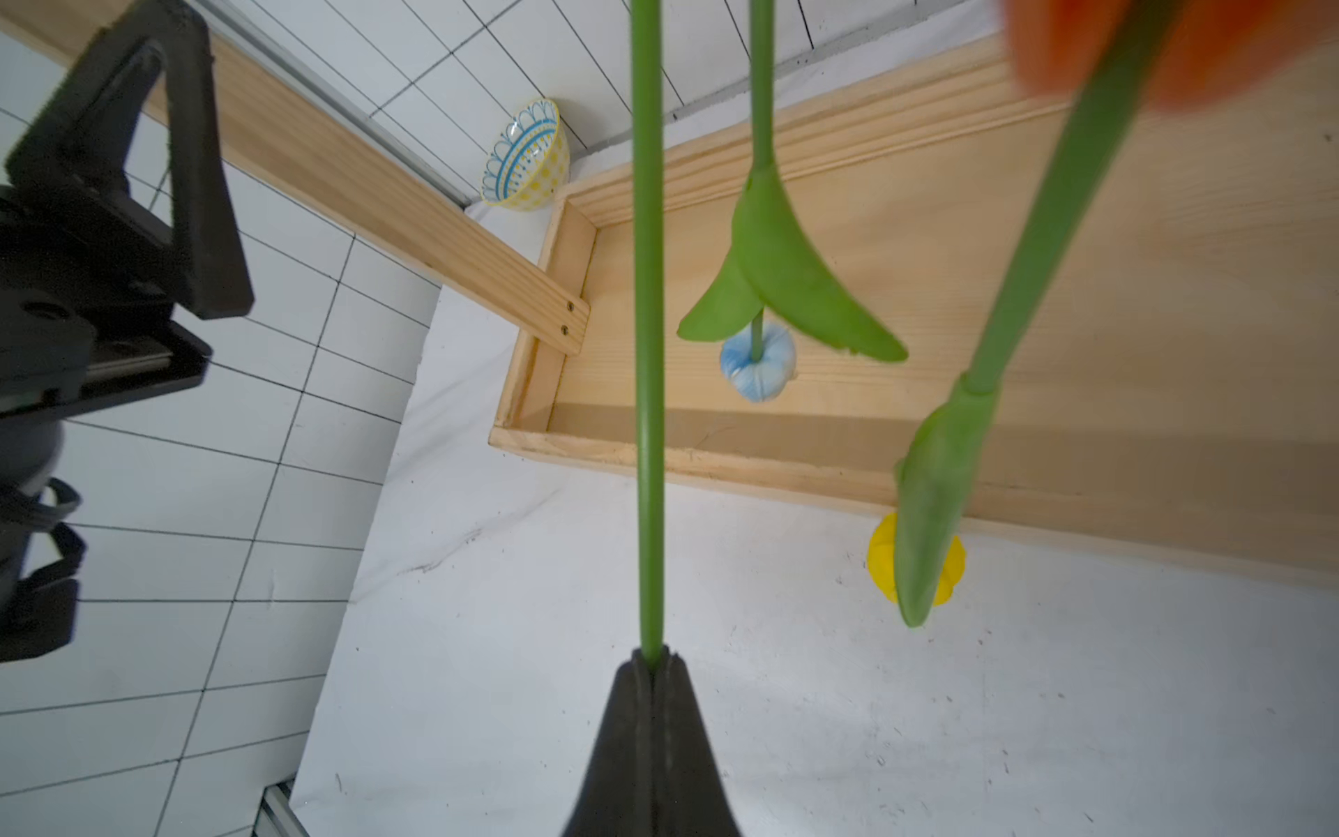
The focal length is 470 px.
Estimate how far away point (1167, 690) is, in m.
0.186
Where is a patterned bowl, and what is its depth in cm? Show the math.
Position in the image: (513, 167)
Edge pixels: (517, 210), (542, 98)
Apparent span = sqrt((542 - 517)^2 + (210 - 98)^2) = 115 px
True span: about 12.2 cm
Depth = focal length * true span / apparent span = 470 * 12.2 / 115 = 49.9 cm
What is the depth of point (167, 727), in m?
0.468
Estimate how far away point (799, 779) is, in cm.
24.7
